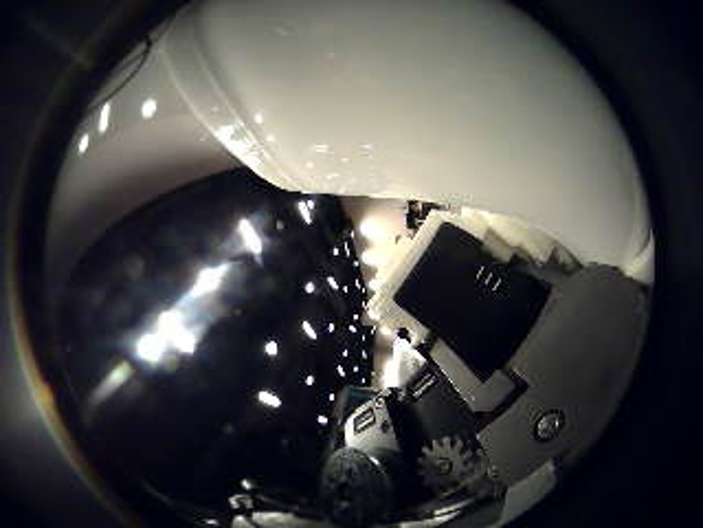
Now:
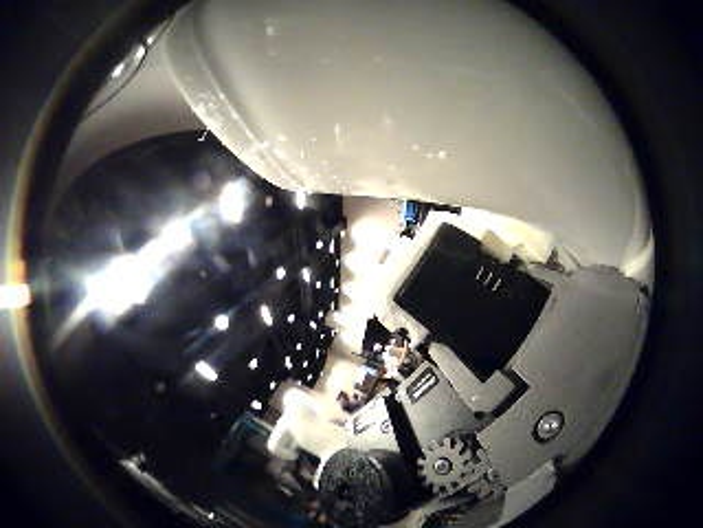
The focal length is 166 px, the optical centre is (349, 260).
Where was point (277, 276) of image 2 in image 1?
[307, 291]
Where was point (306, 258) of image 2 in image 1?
[327, 267]
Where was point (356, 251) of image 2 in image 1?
[371, 247]
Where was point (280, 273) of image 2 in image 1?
[309, 288]
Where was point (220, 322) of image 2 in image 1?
[269, 347]
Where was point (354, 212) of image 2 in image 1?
[357, 208]
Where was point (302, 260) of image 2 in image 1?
[324, 271]
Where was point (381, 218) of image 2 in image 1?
[384, 209]
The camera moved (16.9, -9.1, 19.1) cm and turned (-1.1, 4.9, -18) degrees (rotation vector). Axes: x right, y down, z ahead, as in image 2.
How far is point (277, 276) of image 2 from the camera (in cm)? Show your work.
Match in image 1: (307, 291)
Lens distortion: small
Corrected for the turn = (307, 291) rotated by (1.1, -4.9, 18) degrees = (285, 271)
Parallax in x = 285 − 277 = 8 px, too small to triangulate
Depth by eye ≈ 396.6 cm
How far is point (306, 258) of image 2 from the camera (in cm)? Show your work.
Match in image 1: (327, 267)
Lens distortion: small
Corrected for the turn = (327, 267) rotated by (1.1, -4.9, 18) degrees = (312, 254)
Parallax in x = 312 − 306 = 6 px, too small to triangulate
Depth by eye ≈ 486.0 cm
